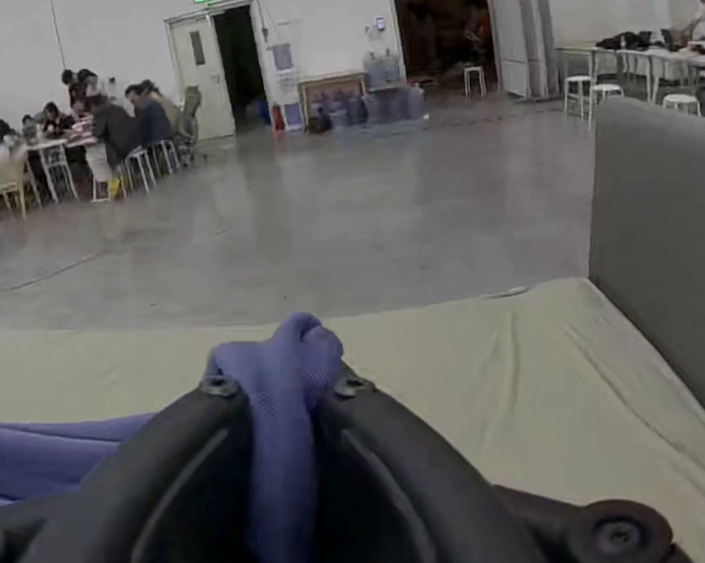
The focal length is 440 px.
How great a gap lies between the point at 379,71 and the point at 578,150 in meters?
3.266

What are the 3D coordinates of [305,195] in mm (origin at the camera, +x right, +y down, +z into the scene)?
(-400, -739, 3760)

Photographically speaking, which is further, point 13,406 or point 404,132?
point 404,132

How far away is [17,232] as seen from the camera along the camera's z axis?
372.2 centimetres

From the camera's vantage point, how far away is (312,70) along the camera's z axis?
20.051 feet

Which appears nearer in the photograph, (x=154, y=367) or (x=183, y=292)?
(x=154, y=367)

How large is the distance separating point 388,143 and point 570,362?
4371mm

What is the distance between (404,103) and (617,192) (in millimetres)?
5268

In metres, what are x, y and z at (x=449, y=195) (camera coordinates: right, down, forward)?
(0.755, -0.637, 3.348)

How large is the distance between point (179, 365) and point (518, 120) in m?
5.180

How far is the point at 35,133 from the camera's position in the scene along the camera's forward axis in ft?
14.682

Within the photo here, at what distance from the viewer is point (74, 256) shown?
3068 mm

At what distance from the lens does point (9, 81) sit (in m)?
5.493

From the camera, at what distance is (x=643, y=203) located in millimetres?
858

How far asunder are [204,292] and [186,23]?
528.6 cm

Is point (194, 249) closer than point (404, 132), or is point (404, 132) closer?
point (194, 249)

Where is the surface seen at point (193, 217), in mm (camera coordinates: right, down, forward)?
(-1352, -520, 3583)

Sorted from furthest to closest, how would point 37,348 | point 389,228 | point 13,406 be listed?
point 389,228
point 37,348
point 13,406

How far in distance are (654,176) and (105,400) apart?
4.454ft

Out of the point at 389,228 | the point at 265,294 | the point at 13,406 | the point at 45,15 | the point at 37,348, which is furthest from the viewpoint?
the point at 45,15

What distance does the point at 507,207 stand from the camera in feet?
9.734

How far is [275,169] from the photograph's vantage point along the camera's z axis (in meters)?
4.626

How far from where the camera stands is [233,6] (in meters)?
5.472
